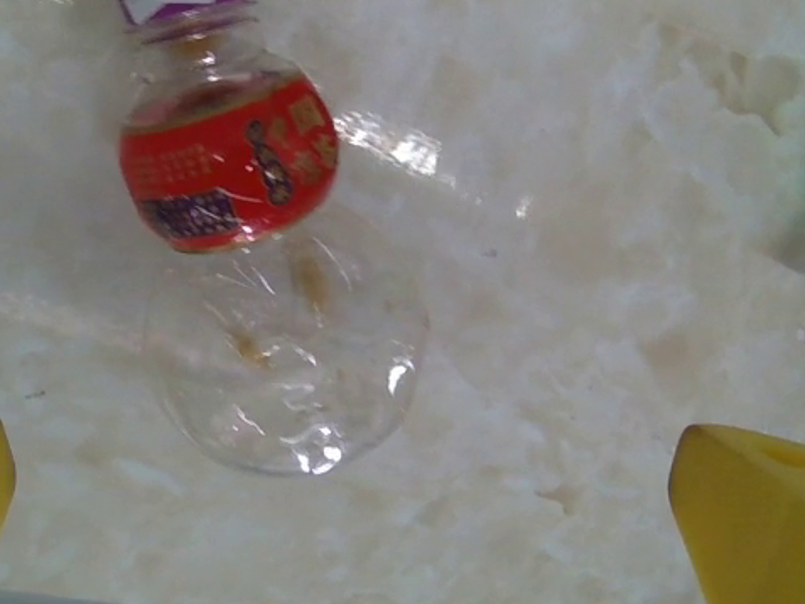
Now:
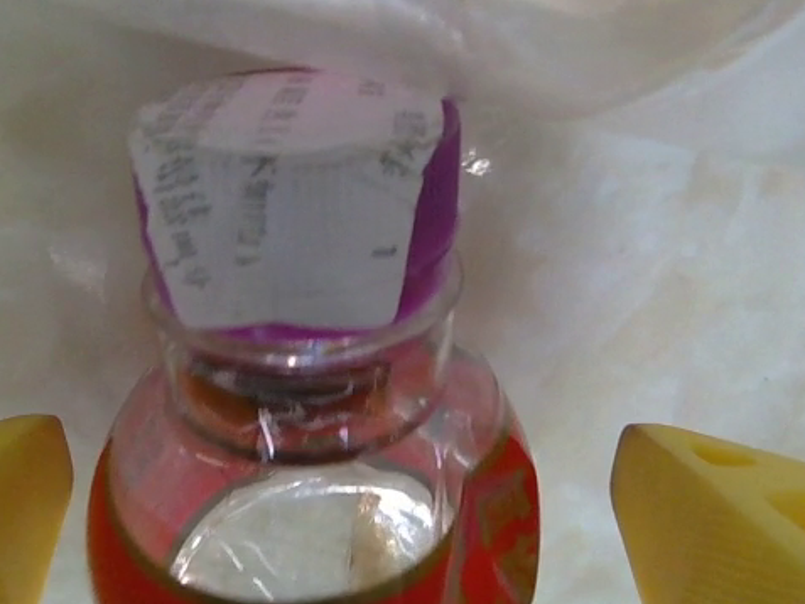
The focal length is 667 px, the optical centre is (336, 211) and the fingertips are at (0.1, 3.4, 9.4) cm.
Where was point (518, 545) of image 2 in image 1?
[322, 139]
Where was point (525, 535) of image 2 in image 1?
[325, 135]
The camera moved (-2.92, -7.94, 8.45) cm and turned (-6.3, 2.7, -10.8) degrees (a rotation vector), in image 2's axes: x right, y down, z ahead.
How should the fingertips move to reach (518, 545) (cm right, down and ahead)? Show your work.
Same point in image 1: (322, 139)
Lens distortion: small
Without the rotation = (322, 139) rotated by (6.3, -2.7, 10.8) degrees = (311, 59)
Shift in y = 59 − 545 = -486 px
Pixels from centre = 59 − 211 = -152 px
Depth = (focal length × move down − pixels from centre × move ahead) ÷ shift = (667 × (-7.94) − (-152) × 8.45) ÷ (-486) = (-5295.98 − (-1284.4)) ÷ (-486) = -4011.58 ÷ (-486) = 8.3 cm
Right of the camera = (x − centre x) × depth ÷ focal length = (518 − 336) × 8.3 ÷ 667 = 2.3 cm
Down from the camera = (y − centre y) × depth ÷ focal length = (545 − 211) × 8.3 ÷ 667 = 4.2 cm
Offset = (right, down, depth) − fingertips = (2.3, 4.2, 8.3) − (0.1, 3.4, 9.4) = (2.2, 0.8, -1.1) cm
Between the fingers? maybe
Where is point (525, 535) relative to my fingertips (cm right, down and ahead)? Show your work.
Same point in image 1: (325, 135)
Lens distortion: small
Without the rotation = (325, 135) rotated by (6.3, -2.7, 10.8) degrees = (315, 56)
Shift in y = 56 − 535 = -479 px
Pixels from centre = 56 − 211 = -155 px
Depth = (focal length × move down − pixels from centre × move ahead) ÷ shift = (667 × (-7.94) − (-155) × 8.45) ÷ (-479) = (-5295.98 − (-1309.75)) ÷ (-479) = -3986.23 ÷ (-479) = 8.3 cm
Right of the camera = (x − centre x) × depth ÷ focal length = (525 − 336) × 8.3 ÷ 667 = 2.4 cm
Down from the camera = (y − centre y) × depth ÷ focal length = (535 − 211) × 8.3 ÷ 667 = 4.0 cm
Offset = (right, down, depth) − fingertips = (2.4, 4.0, 8.3) − (0.1, 3.4, 9.4) = (2.3, 0.6, -1.1) cm
Between the fingers? maybe
